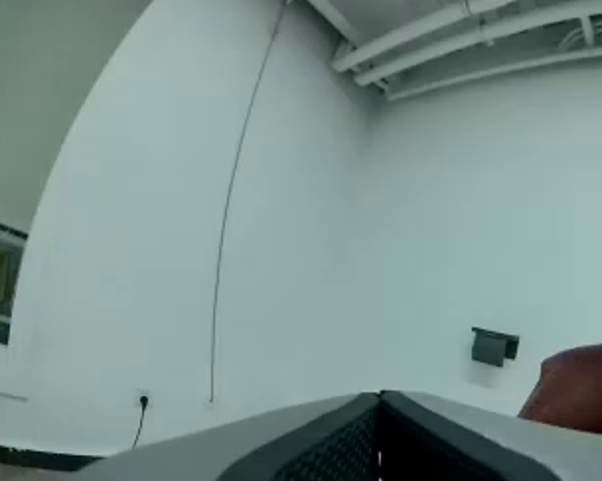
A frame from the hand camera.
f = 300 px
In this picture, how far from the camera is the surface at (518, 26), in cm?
97.8
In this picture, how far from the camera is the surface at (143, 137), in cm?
131.8
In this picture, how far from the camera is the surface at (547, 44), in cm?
109.1
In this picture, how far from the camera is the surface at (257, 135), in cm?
161.5
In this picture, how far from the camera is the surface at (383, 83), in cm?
186.2
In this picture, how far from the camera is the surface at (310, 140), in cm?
180.4
